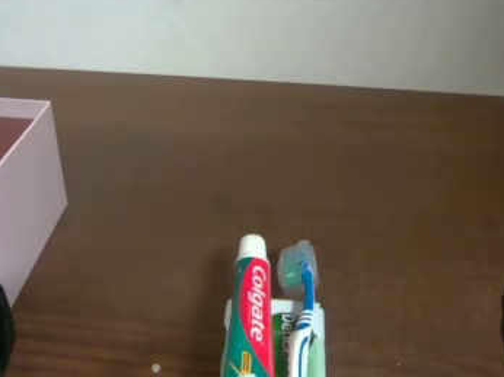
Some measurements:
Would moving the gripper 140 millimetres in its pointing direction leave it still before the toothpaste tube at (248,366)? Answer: no
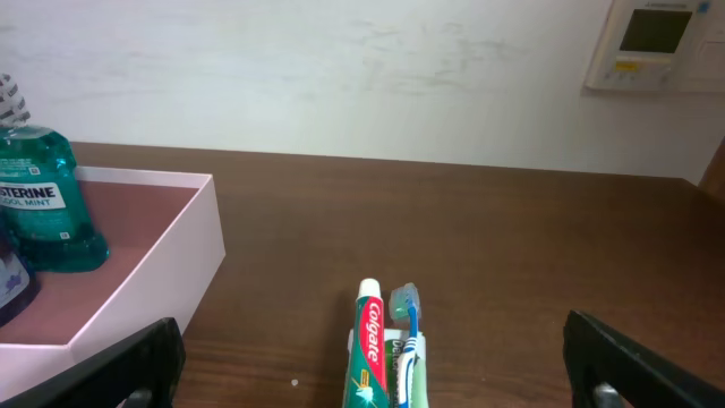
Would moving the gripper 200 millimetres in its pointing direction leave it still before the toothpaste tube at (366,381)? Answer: no
